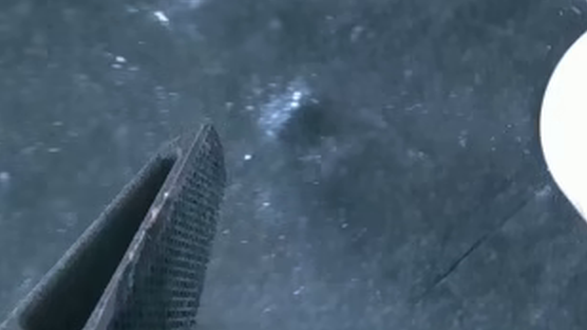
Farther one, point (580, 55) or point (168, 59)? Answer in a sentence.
Between point (580, 55) and point (168, 59), the more distant from the lens is point (168, 59).

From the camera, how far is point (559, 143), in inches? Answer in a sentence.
From where the picture was taken, point (559, 143) is about 5.0 inches away.

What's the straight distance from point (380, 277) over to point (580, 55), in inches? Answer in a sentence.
Point (580, 55) lies at a distance from point (380, 277) of about 3.0 inches.

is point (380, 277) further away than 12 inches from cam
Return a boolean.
False

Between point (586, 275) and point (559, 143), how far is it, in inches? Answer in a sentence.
The vector from point (559, 143) to point (586, 275) has a length of 1.9 inches.

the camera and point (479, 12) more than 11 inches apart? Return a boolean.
False

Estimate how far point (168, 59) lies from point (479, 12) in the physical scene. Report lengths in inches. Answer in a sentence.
Between point (479, 12) and point (168, 59), the distance is 3.0 inches.

